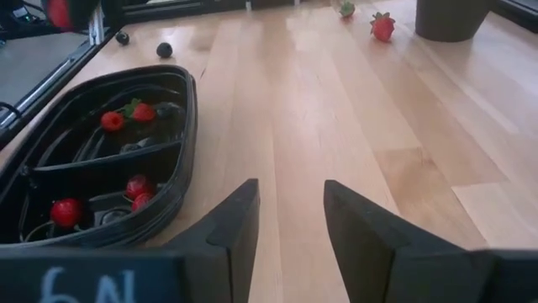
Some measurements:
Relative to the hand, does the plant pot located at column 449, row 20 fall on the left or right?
right
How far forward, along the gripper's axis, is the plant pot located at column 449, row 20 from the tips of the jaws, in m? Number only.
0.316
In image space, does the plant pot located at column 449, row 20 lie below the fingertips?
no
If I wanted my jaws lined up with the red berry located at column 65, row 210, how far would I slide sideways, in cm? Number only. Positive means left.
17.3
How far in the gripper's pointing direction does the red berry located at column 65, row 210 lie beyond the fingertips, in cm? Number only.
8.8
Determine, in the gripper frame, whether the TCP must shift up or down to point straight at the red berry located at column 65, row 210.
down
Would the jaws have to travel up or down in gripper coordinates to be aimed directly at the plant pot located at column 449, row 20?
up
